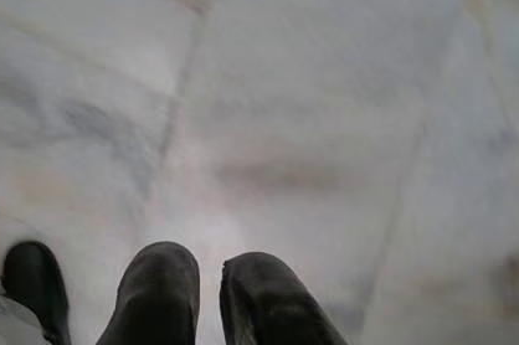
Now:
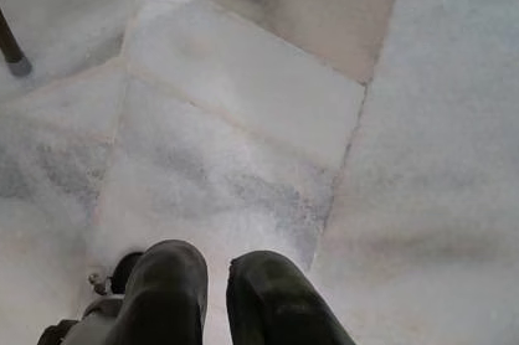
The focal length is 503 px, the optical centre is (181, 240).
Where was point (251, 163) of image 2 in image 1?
[84, 90]
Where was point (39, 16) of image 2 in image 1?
out of view
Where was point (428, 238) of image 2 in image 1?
[270, 167]
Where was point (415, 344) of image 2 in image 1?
hidden
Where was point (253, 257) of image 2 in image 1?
on the gripper
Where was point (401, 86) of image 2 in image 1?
[236, 12]
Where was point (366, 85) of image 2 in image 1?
[201, 11]
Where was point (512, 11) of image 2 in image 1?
out of view
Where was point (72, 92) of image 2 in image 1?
out of view
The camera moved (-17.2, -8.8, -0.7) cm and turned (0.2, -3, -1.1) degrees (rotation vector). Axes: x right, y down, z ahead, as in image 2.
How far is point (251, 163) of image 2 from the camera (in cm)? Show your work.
Same point in image 1: (84, 90)
Lens distortion: small
With the camera's turn undone = (84, 90) rotated by (-0.2, 3, 1.1) degrees = (114, 92)
Parallax in x = 114 - 251 = -137 px
Pixels from centre = 114 - 181 = -67 px
Depth = (focal length * move right - pixels from centre * move ahead) / parallax = (503 * (-17.2) - (-67) * (-0.7)) / (-137) = (-8651.6 - 46.9) / (-137) = -8698.5 / (-137) = 63.5 cm
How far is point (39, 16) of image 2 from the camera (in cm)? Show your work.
Same point in image 1: out of view, so can't triangulate
Depth by eye: about 60.9 cm
